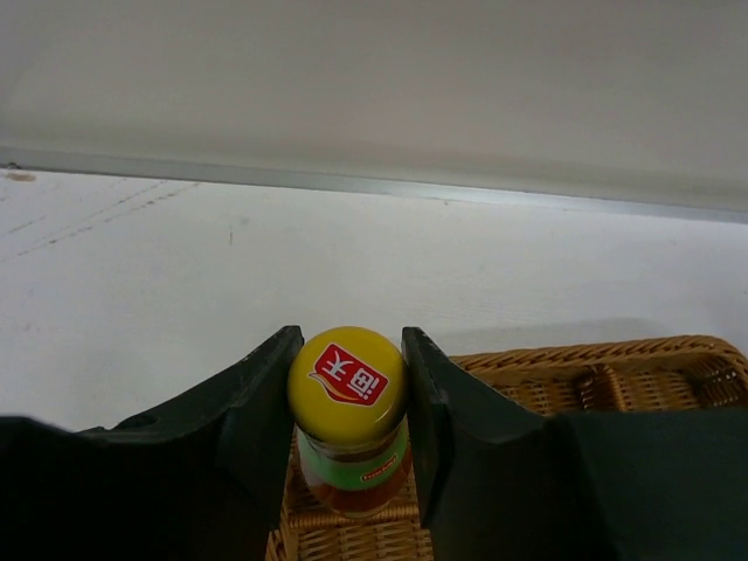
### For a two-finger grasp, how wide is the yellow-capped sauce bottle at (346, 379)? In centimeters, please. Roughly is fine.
approximately 3 centimeters

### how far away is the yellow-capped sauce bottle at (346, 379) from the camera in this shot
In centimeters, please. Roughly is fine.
approximately 12 centimeters

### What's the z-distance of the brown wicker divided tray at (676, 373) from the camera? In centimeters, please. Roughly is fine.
approximately 41 centimeters

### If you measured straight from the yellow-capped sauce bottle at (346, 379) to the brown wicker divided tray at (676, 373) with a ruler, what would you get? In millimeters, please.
approximately 419 millimeters

